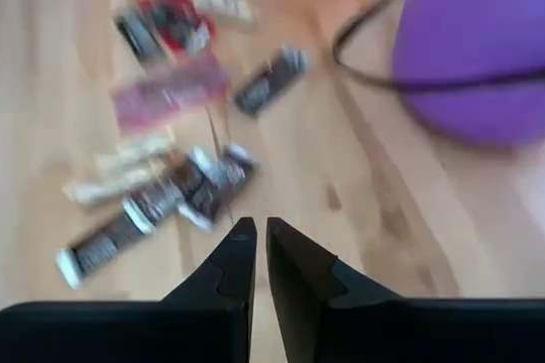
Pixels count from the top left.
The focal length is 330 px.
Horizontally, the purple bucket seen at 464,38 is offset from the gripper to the right.
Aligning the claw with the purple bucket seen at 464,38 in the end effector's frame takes 12.0 centimeters to the right and 6.6 centimeters up.
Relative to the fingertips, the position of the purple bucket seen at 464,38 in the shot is higher.
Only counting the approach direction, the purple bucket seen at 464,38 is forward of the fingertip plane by 10.6 centimeters.
